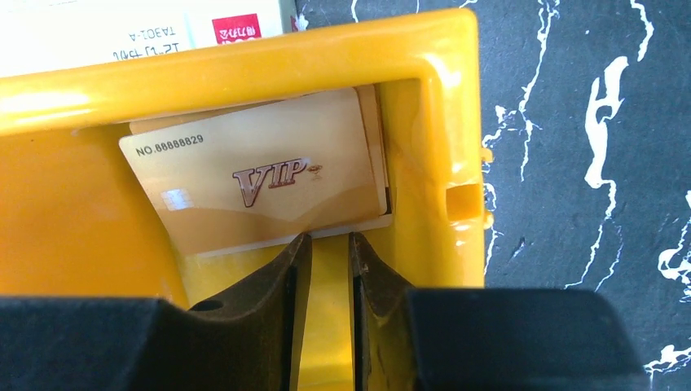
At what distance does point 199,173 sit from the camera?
0.125 metres

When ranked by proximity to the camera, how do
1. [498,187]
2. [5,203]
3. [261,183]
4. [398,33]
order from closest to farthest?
[398,33] < [5,203] < [261,183] < [498,187]

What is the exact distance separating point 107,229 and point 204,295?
2.13 inches

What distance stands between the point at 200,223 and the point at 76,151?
0.046 meters

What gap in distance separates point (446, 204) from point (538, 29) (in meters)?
0.101

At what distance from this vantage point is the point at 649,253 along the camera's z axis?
0.529ft

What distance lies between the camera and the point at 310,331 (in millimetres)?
170

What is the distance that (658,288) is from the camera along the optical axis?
16.7 cm

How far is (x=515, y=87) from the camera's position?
5.41 inches

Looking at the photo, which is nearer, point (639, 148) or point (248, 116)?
point (248, 116)

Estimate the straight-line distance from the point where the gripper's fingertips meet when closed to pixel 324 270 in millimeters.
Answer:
16

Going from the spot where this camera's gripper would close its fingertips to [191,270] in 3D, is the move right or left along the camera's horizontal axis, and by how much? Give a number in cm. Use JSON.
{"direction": "left", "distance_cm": 6.0}

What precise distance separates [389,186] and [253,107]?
5.6cm

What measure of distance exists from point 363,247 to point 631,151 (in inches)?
4.78

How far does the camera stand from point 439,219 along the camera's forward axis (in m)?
0.076

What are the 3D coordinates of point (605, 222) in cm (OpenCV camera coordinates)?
(11.6, 1.1, 15.6)

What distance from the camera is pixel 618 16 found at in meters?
0.130

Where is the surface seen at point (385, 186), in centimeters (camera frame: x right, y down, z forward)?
(1.5, -0.5, 13.2)

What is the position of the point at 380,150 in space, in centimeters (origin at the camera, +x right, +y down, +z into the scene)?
(1.2, -1.7, 12.6)

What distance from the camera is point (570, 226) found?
15.6cm

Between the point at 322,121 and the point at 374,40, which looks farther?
the point at 322,121

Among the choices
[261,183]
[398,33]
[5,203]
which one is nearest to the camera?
[398,33]

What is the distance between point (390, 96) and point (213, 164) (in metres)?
0.065

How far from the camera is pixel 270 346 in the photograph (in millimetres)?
80

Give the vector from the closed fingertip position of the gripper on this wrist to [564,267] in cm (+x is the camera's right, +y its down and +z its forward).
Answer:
(10.9, 1.4, 1.4)

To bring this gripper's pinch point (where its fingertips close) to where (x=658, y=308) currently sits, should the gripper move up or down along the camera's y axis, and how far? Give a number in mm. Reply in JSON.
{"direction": "down", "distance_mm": 36}

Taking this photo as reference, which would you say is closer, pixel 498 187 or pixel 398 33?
pixel 398 33
